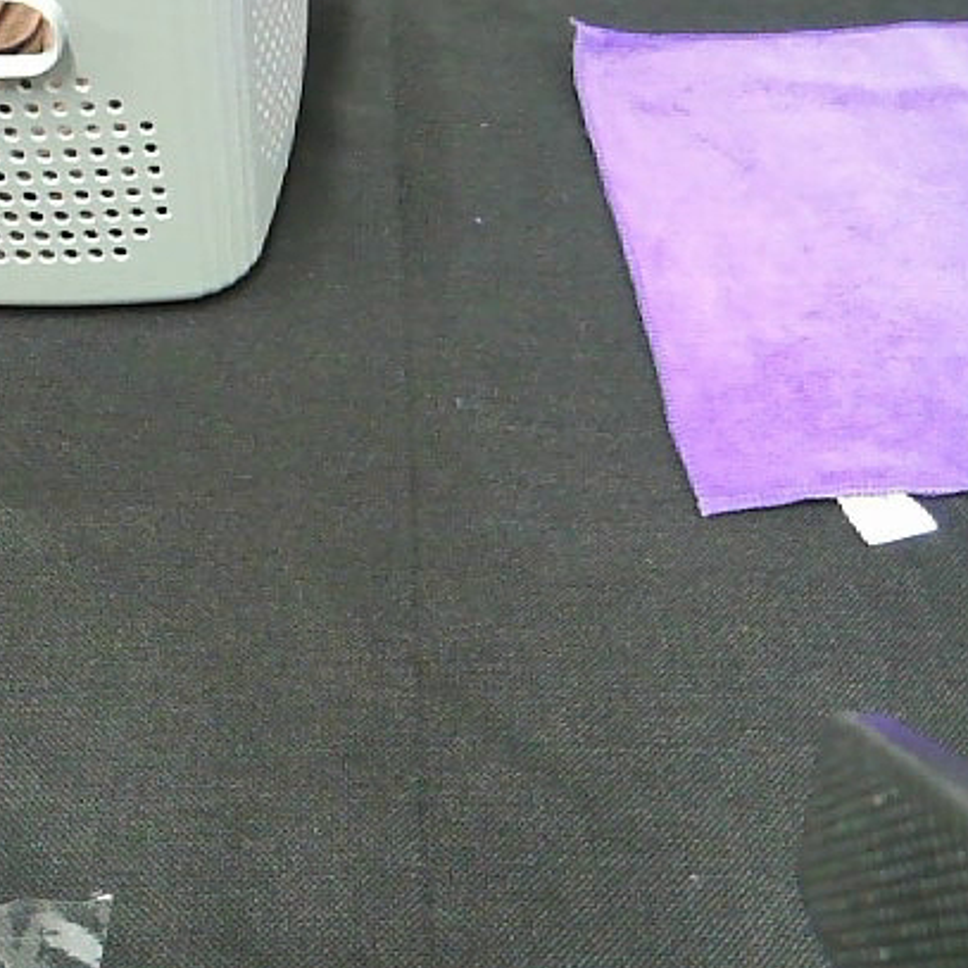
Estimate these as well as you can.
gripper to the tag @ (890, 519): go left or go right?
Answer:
Right
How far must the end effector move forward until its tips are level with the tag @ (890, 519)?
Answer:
Around 10.3 inches
